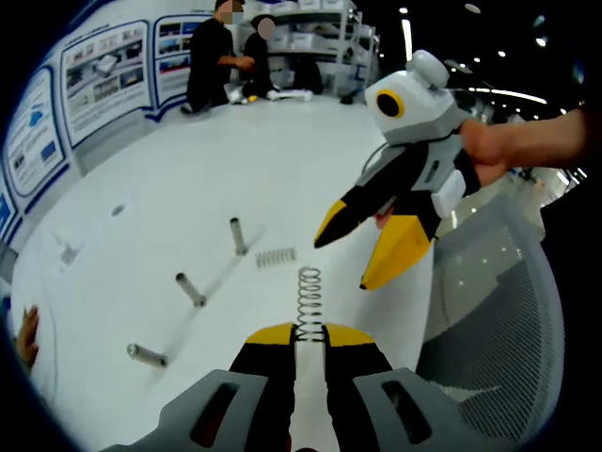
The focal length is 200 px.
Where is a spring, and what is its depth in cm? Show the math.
Location: (287, 254)
Edges: (257, 261), (295, 253)
Size in pixels = √((295 − 257)² + (261 − 253)²) = 39 px
Real size ≈ 5.2 cm
Distance = focal length × real size ÷ size in pixels = 200 × 5.2 ÷ 39 = 26.7 cm
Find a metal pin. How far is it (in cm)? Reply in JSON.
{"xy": [199, 300], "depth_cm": 19.5}
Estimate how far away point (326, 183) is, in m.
0.393
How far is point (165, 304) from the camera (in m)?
0.192
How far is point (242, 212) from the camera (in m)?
0.316
